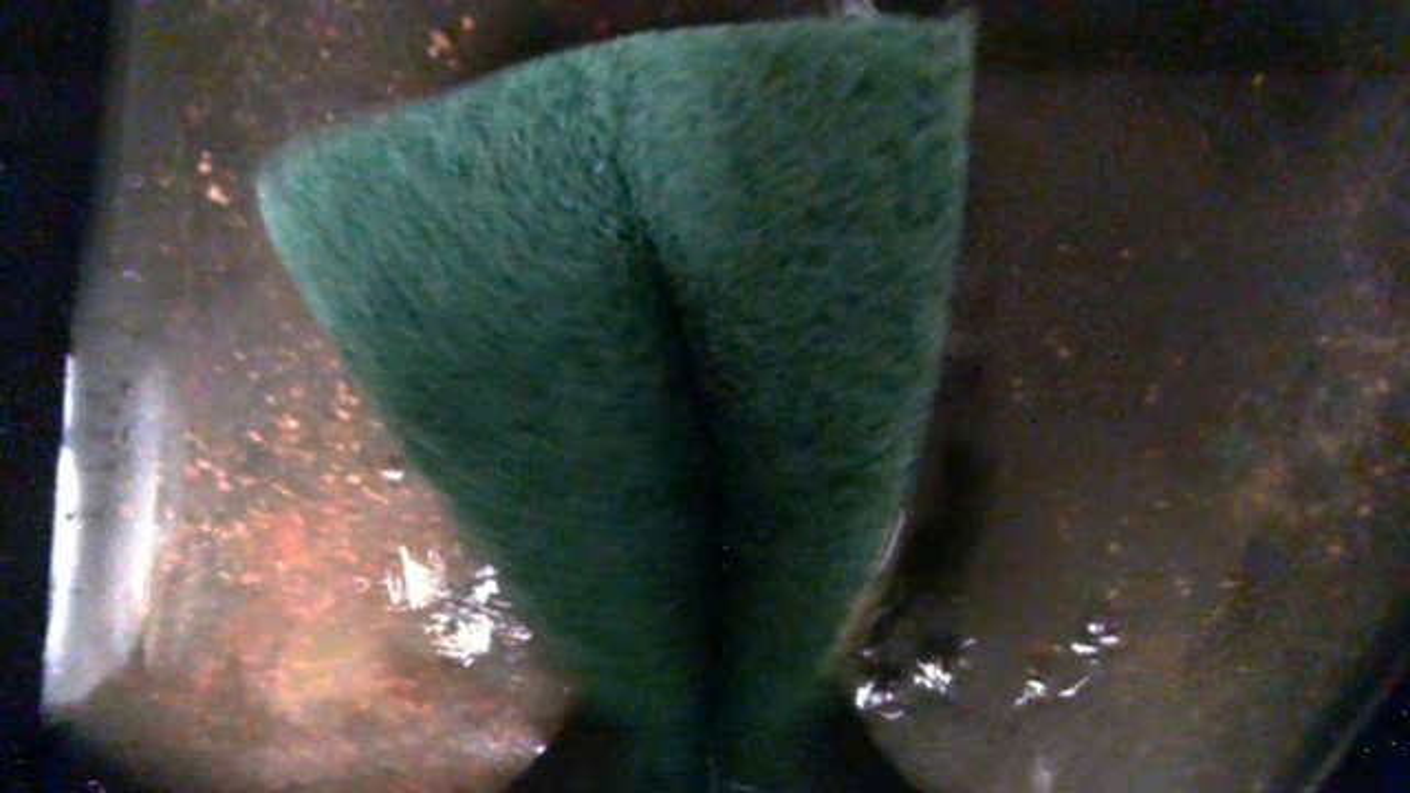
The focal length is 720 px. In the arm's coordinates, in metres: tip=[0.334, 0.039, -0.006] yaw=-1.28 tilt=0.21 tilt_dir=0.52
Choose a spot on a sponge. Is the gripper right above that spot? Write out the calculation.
Sponge: pixel (620, 250)
Where the gripper would land: (703, 651)
Offset right in the image: about -0.008 m
Offset up in the image: about 0.053 m
Image right, in the arm's axes = (cos(yaw), sin(yaw)) = (cos(-1.28), sin(-1.28)) = (0.287, -0.958)
Image up, in the arm's axes = (-sin(yaw), cos(yaw)) = (0.958, 0.287)
Move = offset right * image right + offset up * image up = -0.008 * (0.287, -0.958) + 0.053 * (0.958, 0.287) = (0.048, 0.023) m
Target = tip + move = (0.334, 0.039) + (0.048, 0.023) = (0.382, 0.062) m
Length of the move = sqrt(0.048^2 + 0.023^2) = 0.053 m
Lined up (within 0.02 m)? 0.053 >= 0.02, so no
